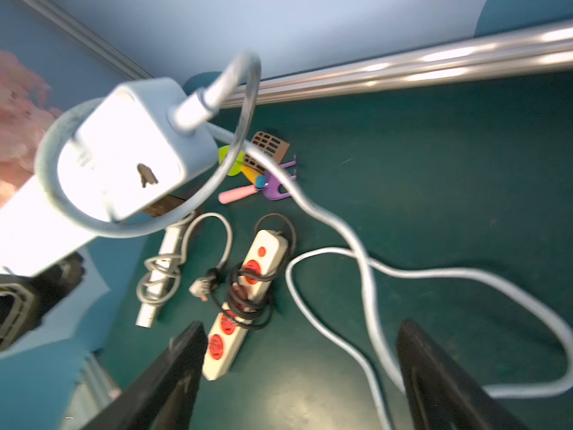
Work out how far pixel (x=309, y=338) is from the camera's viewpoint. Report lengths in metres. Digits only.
0.380

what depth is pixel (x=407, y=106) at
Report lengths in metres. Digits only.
0.381

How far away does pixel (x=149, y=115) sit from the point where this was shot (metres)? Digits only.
0.105

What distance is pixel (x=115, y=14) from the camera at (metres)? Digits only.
0.495

